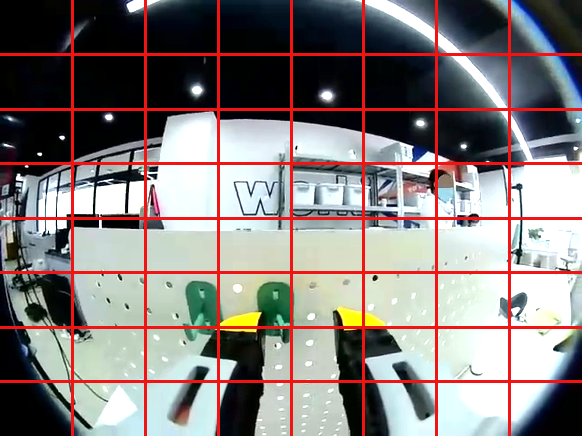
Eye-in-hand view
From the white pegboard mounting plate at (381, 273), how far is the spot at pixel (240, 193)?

8.1 ft

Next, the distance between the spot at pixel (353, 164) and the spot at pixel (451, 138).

9.1 ft

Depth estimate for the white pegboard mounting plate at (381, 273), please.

0.5 ft

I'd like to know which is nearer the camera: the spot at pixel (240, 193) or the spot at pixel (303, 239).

the spot at pixel (303, 239)

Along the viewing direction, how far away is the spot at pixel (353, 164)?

7.4 ft

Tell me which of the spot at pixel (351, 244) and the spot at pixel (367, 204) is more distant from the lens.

the spot at pixel (367, 204)

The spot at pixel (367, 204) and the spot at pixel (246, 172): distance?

5.2 ft

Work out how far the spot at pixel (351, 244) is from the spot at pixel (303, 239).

0.1 ft

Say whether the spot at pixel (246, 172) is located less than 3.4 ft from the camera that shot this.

no

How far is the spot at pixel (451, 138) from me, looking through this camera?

9.0 ft

